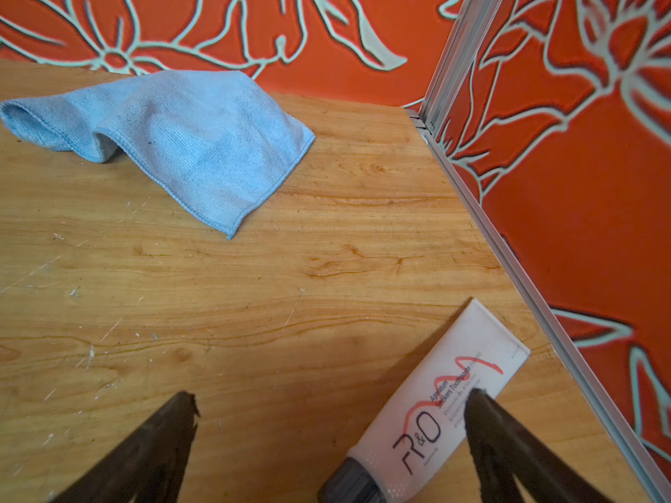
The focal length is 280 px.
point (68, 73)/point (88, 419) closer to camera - Point (88, 419)
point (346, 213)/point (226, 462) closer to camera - Point (226, 462)
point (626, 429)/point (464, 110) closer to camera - Point (626, 429)
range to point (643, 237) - 24 centimeters
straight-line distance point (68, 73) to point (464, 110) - 51 centimeters
